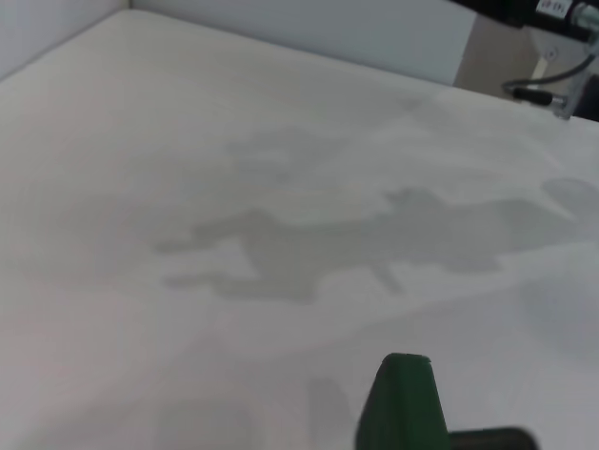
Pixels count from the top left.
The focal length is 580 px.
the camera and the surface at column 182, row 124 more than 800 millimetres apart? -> No
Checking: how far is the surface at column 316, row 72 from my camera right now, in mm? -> 639
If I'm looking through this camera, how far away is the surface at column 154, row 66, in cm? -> 58.3
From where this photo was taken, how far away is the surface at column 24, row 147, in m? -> 0.433
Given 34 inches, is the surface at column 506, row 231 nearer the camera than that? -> Yes
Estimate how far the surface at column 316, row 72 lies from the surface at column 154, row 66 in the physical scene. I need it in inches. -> 6.8
